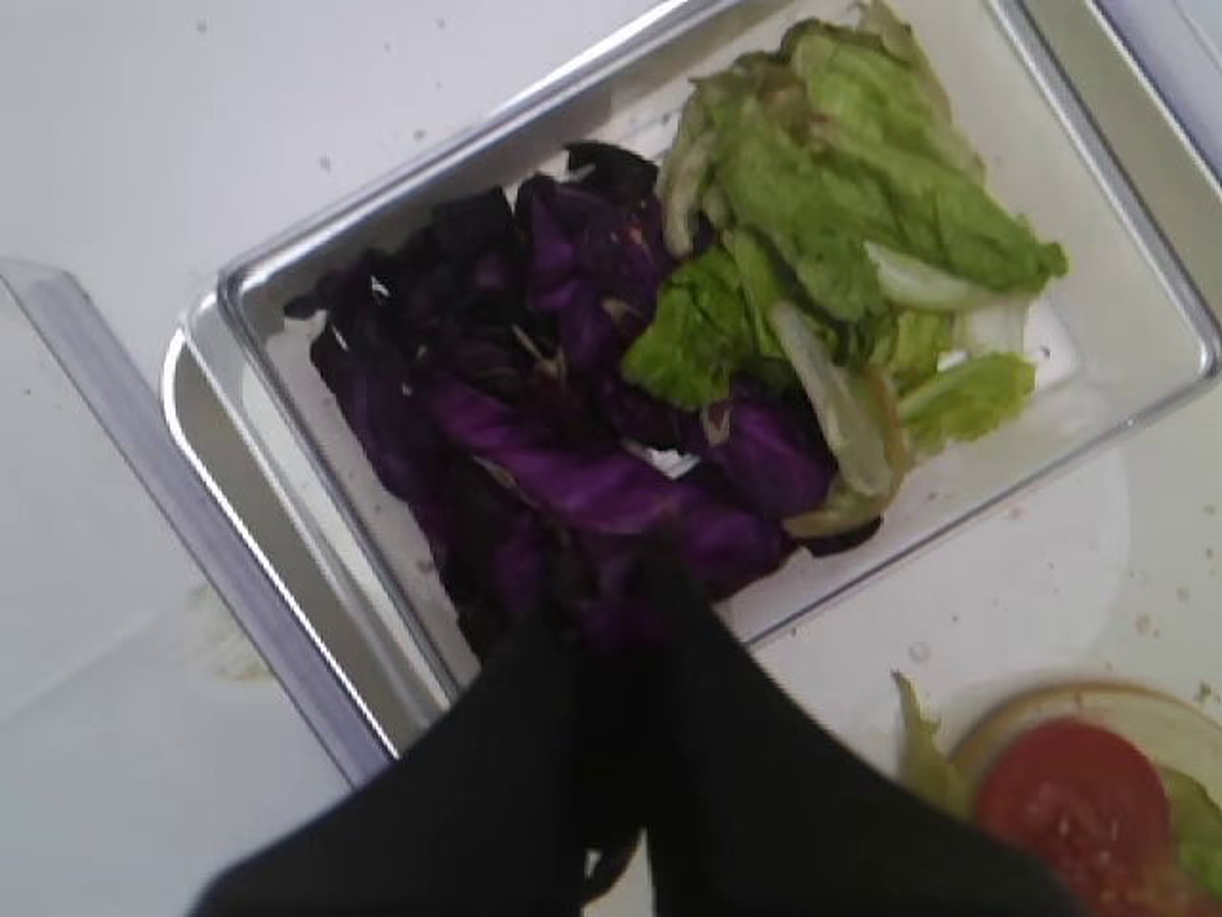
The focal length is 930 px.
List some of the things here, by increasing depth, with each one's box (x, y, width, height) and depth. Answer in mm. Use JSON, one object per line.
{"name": "green lettuce leaf", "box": [769, 300, 128, 199], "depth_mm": 224}
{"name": "green lettuce leaf", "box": [621, 248, 135, 161], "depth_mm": 226}
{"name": "green lettuce leaf", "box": [716, 99, 172, 224], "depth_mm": 228}
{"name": "red tomato slice", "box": [974, 720, 227, 197], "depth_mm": 230}
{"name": "green lettuce leaf", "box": [811, 118, 256, 174], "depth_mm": 233}
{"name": "green lettuce leaf", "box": [657, 53, 139, 205], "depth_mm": 233}
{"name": "green lettuce leaf", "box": [722, 229, 70, 130], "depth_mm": 233}
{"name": "green lettuce leaf", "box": [783, 4, 200, 177], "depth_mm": 237}
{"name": "green lettuce leaf", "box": [867, 243, 130, 70], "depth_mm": 239}
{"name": "bread bun", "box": [951, 682, 271, 117], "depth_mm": 241}
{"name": "green lettuce leaf", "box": [897, 353, 138, 102], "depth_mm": 243}
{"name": "green lettuce leaf", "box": [871, 309, 84, 86], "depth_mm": 244}
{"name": "green lettuce leaf", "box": [894, 672, 76, 148], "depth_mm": 250}
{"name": "green lettuce leaf", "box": [953, 296, 78, 59], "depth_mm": 250}
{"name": "metal tray", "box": [185, 0, 1037, 703], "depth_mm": 254}

